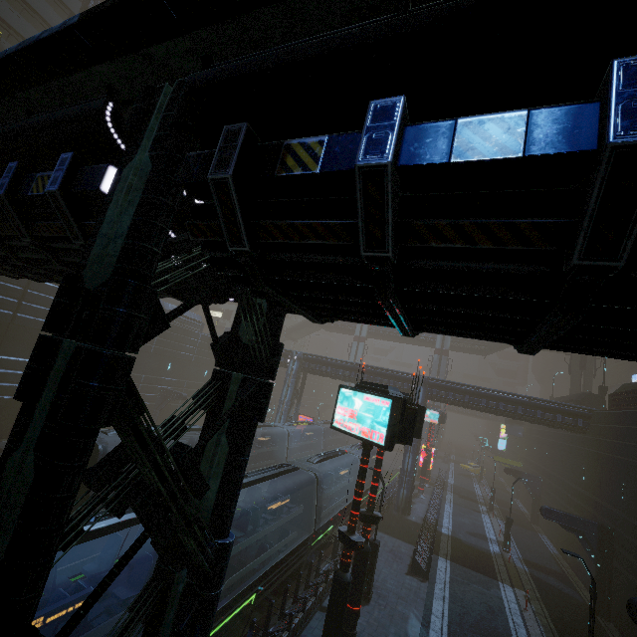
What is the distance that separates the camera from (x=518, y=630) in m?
15.4

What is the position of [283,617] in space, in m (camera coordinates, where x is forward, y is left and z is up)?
(12.35, 1.37, -11.60)

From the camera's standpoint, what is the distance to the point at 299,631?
11.9m

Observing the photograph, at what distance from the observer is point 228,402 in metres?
5.23

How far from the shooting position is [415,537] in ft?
76.8

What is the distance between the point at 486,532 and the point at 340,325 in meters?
39.2

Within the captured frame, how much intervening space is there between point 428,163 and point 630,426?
25770 mm

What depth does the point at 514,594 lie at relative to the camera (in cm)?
1872

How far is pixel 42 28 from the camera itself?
30250 mm

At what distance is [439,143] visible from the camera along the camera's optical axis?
2.10m

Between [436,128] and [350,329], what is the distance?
59.0 metres

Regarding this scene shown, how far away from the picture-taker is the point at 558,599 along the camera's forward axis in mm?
19312

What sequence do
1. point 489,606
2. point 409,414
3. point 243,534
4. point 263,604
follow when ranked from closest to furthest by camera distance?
point 409,414, point 243,534, point 263,604, point 489,606

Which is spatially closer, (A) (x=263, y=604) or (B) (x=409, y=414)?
(B) (x=409, y=414)

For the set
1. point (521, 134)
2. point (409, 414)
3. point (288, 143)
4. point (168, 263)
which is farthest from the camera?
point (409, 414)

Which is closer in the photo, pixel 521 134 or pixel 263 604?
pixel 521 134

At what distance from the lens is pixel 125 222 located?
3150mm

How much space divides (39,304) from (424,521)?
1326 inches

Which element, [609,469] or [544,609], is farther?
[609,469]

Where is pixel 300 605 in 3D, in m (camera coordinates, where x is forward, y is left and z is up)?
(12.77, 0.74, -11.52)

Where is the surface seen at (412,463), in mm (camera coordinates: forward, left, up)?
(28344, -8370, -12888)

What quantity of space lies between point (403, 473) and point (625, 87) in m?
31.3

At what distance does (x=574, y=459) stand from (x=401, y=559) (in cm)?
1868
